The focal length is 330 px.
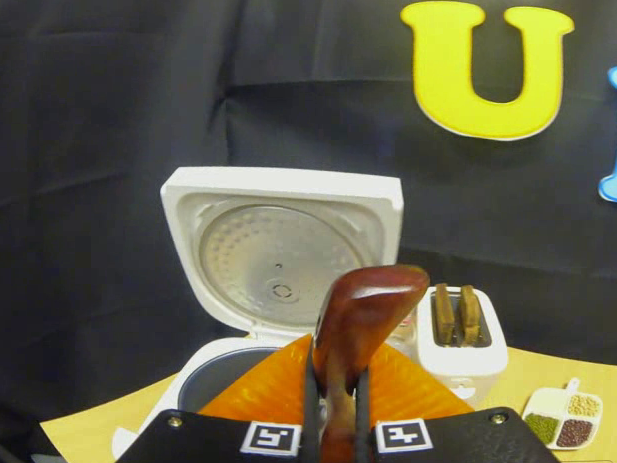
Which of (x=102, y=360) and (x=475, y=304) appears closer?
(x=475, y=304)

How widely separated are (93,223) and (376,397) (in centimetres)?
74.9

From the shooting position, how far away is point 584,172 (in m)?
0.401

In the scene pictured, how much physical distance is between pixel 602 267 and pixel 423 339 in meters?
0.421

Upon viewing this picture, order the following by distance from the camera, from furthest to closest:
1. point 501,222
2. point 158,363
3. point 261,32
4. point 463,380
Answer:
point 158,363 > point 261,32 > point 501,222 > point 463,380

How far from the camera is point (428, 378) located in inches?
3.85

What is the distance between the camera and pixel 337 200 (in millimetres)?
248

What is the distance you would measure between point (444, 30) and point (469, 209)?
0.388 metres

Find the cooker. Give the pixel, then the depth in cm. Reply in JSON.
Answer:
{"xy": [276, 255], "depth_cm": 30.9}

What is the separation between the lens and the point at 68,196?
0.560 metres

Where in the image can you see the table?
[92, 436]

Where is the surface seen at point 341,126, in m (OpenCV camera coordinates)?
(0.065, -0.238, 0.611)

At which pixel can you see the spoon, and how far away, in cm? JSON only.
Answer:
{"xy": [356, 316], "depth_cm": 7.6}

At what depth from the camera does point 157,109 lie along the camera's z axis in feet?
2.081

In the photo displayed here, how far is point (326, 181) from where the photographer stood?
0.254 metres

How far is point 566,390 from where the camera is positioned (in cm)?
35.0

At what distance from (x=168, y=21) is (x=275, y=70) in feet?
1.022

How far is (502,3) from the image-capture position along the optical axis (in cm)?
35.6

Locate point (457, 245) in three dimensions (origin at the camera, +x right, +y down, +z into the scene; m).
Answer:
(0.286, 0.036, 0.574)

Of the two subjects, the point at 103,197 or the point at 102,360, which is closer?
the point at 103,197
